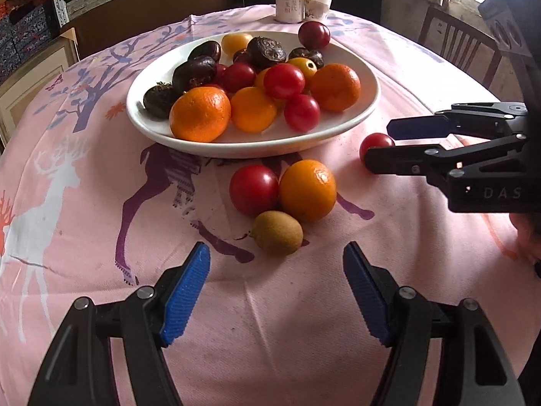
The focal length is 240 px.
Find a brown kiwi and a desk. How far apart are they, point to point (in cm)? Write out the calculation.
Brown kiwi: at (277, 232), depth ≈ 12.1 cm
Desk: at (241, 318), depth ≈ 11.2 cm
Difference across the image ≈ 5.1 cm
Depth difference = 12.1 - 11.2 = 0.9 cm
Straight-line distance = √(difference across the image² + depth difference²) = √(5.1² + 0.9²) = 5.2 cm
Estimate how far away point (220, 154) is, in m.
0.149
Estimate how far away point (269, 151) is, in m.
0.145
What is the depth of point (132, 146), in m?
0.191
